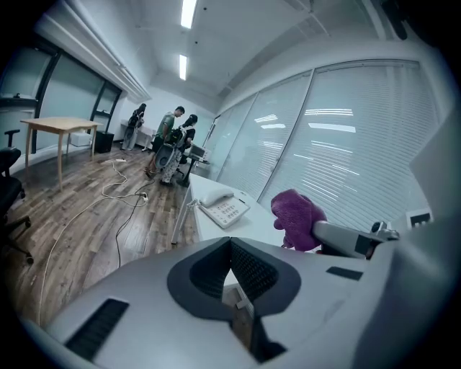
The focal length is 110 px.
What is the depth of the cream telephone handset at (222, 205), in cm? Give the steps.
Physical span ≈ 16.5 cm
Edges: (209, 193), (237, 219)
Span in the image = √((237 − 209)² + (219 − 193)²) = 38 px
Depth = focal length × physical span / span in the image = 110 × 16.5 / 38 = 47.8 cm
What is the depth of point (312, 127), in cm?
70.5
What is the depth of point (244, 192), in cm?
119.7
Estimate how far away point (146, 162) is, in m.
2.75
